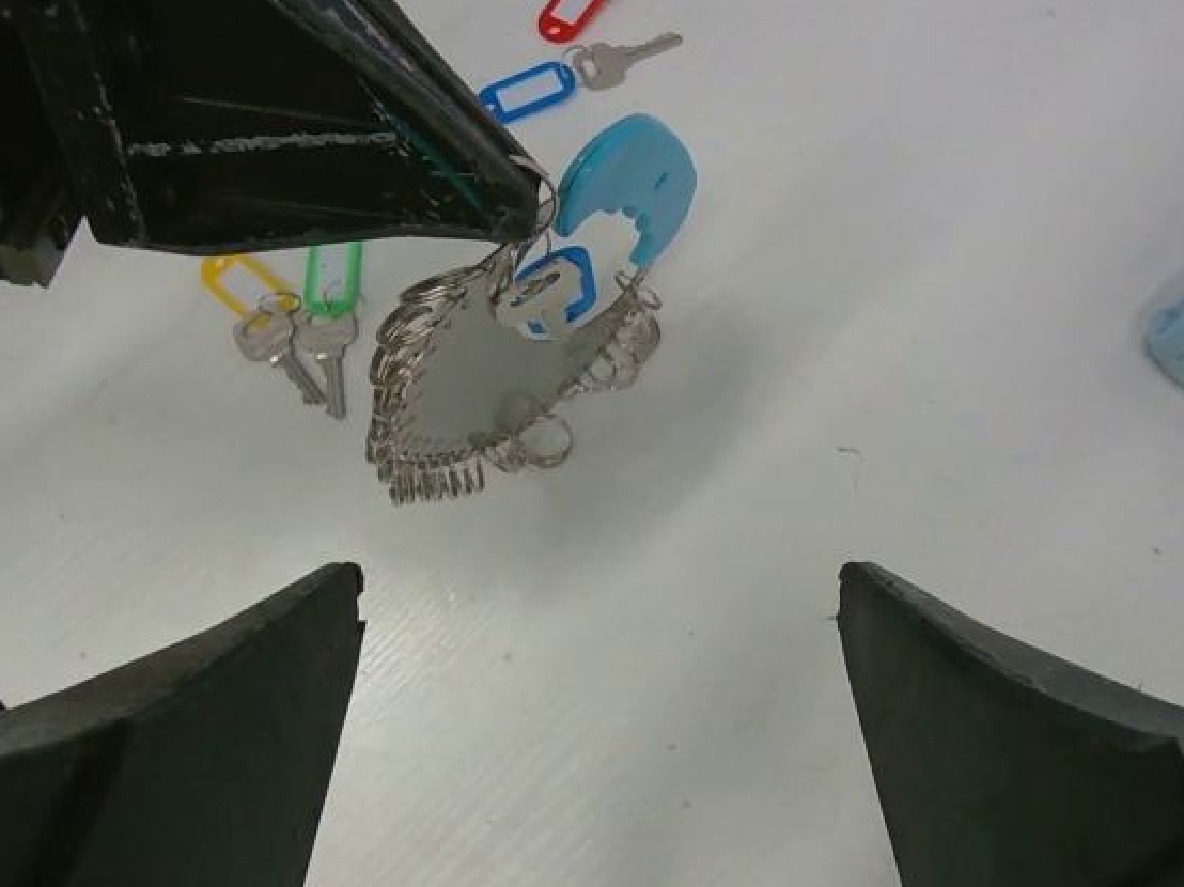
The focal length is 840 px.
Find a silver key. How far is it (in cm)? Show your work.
Location: (323, 336)
Edge pixels: (328, 319), (328, 411)
Size in pixels = 411 - 319 = 92 px
Real size ≈ 4.1 cm
Distance = focal length × real size / size in pixels = 840 × 4.1 / 92 = 37.4 cm
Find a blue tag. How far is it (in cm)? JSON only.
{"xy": [548, 84], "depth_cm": 38.4}
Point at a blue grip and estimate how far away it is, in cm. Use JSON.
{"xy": [637, 172], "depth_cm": 22.0}
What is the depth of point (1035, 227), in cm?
36.3
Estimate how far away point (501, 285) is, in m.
0.200
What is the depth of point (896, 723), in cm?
12.1
